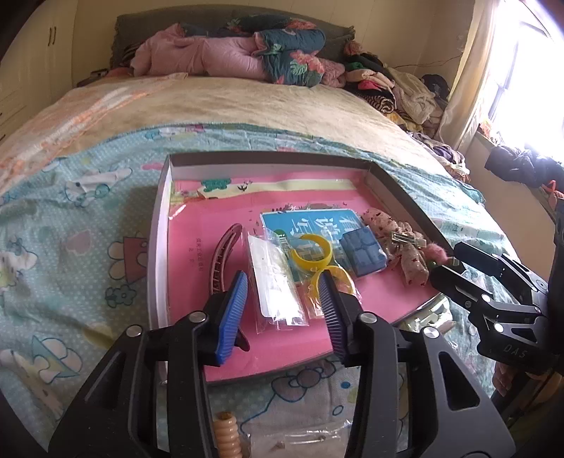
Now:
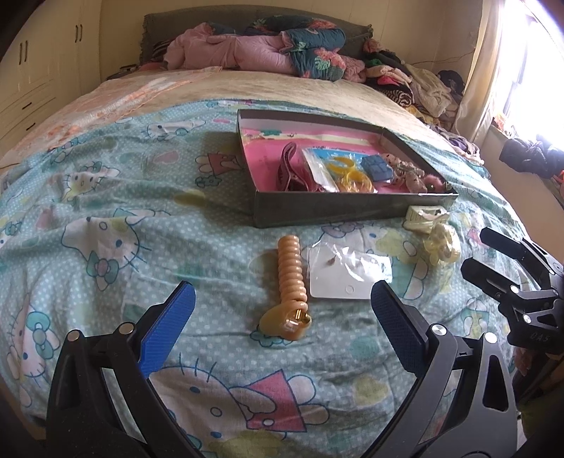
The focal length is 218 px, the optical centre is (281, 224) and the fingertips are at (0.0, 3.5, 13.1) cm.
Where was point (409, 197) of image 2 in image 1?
[407, 315]
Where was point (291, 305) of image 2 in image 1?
out of view
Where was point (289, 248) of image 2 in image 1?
[224, 438]
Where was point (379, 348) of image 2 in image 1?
out of view
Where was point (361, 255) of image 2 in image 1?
[324, 424]
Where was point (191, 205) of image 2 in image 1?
[102, 345]
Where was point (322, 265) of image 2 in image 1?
[267, 451]
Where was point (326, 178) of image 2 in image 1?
[285, 282]
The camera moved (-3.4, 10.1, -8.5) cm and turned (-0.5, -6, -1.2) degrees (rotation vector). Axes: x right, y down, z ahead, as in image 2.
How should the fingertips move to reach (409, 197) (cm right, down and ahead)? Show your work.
Same point in image 1: (407, 315)
Lens distortion: too large to triangulate
Depth ≈ 20.9 cm
Right of the camera ≈ 14.1 cm
Down from the camera ≈ -2.9 cm
From the fingertips = (right, down, depth) − fingertips = (14.1, -2.9, 20.9) − (0.0, 3.5, 13.1) = (14.1, -6.4, 7.8) cm
Is that point where the fingertips would close? no
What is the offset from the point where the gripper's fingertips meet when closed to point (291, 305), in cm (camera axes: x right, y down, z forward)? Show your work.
Same point in image 1: out of view, so can't triangulate
Depth ≈ 13.0 cm
Right of the camera ≈ 0.6 cm
Down from the camera ≈ 5.1 cm
From the fingertips = (right, down, depth) − fingertips = (0.6, 5.1, 13.0) − (0.0, 3.5, 13.1) = (0.6, 1.6, -0.1) cm
Is that point where the fingertips would close? maybe
